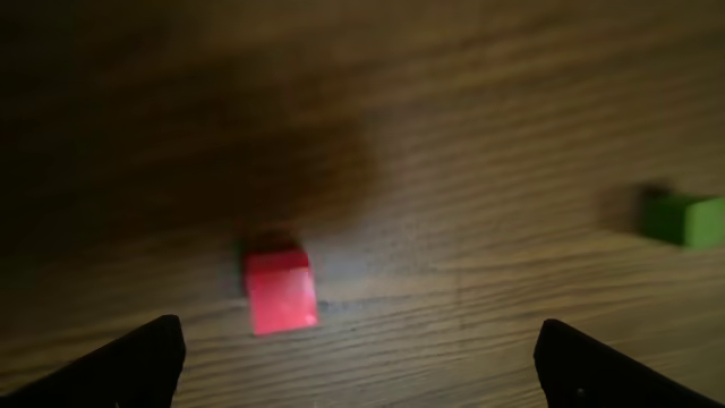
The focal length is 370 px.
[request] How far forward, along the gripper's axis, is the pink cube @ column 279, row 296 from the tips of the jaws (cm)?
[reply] 4.4 cm
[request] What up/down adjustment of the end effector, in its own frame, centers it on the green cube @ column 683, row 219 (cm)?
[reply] 2.1 cm down
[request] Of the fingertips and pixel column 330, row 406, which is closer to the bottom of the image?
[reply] pixel column 330, row 406
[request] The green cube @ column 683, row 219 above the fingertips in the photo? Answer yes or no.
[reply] yes
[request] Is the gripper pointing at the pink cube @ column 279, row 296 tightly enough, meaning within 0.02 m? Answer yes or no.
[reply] no
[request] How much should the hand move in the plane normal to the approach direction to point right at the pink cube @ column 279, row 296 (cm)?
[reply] 3.2 cm left / 2.4 cm down
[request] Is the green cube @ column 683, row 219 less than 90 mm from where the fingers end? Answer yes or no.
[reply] no
